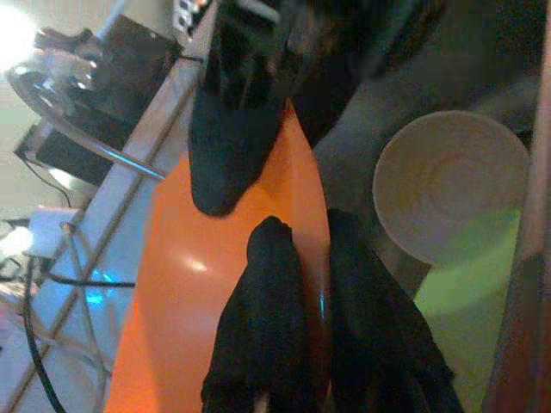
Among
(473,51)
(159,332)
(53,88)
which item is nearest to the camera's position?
(159,332)

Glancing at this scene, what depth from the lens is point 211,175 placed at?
13.0cm

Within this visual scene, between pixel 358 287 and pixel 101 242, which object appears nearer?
pixel 358 287

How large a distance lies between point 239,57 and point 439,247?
36.1 cm

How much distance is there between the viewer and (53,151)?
21.99 inches

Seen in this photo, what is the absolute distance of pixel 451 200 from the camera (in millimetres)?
406

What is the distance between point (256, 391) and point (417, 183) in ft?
1.35

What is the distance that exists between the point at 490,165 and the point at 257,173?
1.102ft

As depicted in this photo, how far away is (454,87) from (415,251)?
21.7 cm

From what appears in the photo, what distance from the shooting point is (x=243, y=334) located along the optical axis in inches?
2.46

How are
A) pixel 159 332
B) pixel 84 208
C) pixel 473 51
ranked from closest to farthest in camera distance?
pixel 159 332 → pixel 473 51 → pixel 84 208

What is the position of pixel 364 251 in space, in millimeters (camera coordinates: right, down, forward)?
(18, 9, 75)

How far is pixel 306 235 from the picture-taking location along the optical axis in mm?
81

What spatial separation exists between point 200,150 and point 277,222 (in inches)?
2.15

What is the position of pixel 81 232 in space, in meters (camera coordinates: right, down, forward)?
(-0.271, 0.032, 0.469)

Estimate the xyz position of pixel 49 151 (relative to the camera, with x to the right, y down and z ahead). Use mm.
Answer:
(-374, -93, 557)

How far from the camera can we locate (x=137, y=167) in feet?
1.57

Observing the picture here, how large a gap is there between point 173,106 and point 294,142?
50.0 cm

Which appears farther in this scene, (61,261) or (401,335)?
(61,261)

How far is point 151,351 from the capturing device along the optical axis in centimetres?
21.7

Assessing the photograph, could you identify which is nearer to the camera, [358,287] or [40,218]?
[358,287]

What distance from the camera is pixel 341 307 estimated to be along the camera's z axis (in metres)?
0.07

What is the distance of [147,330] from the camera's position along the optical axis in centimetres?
22.4
